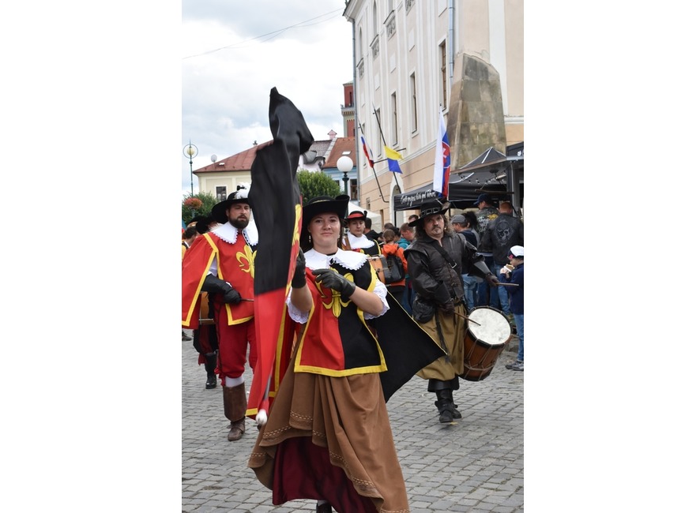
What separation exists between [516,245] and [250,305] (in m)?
4.48

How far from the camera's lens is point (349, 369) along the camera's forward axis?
374 centimetres

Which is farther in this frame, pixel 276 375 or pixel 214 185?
pixel 214 185

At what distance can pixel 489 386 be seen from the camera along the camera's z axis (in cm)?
775

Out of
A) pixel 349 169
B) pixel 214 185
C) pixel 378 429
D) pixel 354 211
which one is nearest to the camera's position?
pixel 378 429

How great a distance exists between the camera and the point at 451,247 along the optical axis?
6601mm

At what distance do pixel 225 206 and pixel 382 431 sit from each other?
3042 millimetres

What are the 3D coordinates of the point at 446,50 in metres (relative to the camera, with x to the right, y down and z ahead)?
(2.30, -4.59, 17.08)

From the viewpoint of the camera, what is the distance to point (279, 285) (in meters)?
2.60

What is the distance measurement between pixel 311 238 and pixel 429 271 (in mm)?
2615

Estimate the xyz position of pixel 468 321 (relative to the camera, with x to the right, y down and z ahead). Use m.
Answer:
(1.02, 0.53, 6.22)

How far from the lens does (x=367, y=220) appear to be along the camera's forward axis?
39.1 feet

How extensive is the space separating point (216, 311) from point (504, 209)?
15.7ft

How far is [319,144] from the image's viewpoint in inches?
1878

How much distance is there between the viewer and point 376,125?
2442cm

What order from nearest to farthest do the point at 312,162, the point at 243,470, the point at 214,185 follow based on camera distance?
the point at 312,162 → the point at 243,470 → the point at 214,185

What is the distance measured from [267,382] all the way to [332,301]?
117 cm

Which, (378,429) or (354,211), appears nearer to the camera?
(378,429)

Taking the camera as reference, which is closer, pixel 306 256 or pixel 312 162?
pixel 312 162

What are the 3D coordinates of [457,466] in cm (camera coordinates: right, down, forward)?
(76, 138, 505)

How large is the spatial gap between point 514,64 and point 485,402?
9736 millimetres

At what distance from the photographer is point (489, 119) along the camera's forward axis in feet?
50.7

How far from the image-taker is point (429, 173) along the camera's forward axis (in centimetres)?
1868
